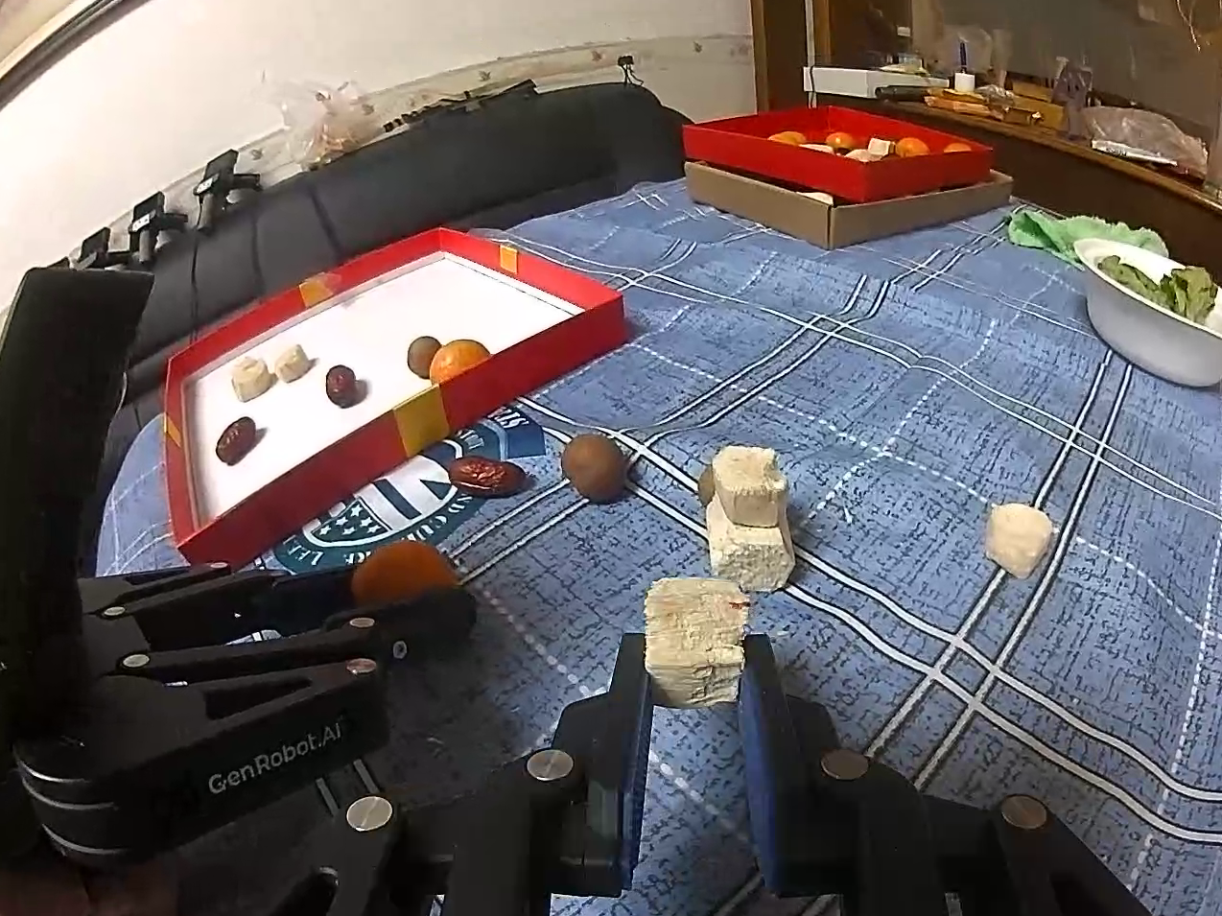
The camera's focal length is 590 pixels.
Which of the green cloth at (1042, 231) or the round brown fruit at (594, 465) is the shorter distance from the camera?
round brown fruit
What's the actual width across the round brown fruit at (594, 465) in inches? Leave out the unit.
1.0
